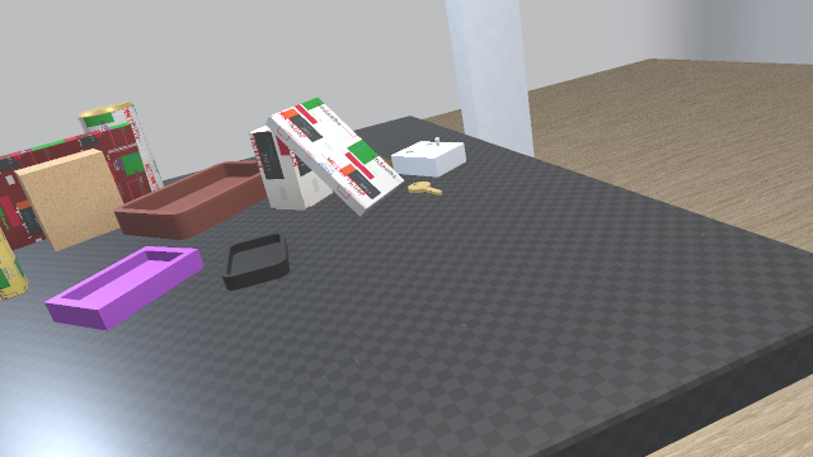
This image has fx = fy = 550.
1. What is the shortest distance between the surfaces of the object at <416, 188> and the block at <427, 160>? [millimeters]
23
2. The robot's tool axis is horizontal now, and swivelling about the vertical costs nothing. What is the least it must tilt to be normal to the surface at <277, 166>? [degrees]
0
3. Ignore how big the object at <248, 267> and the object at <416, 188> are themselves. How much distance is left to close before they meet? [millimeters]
137
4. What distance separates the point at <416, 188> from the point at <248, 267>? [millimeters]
185
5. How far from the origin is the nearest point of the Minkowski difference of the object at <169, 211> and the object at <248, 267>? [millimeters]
95
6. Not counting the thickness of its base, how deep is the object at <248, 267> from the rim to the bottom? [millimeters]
8
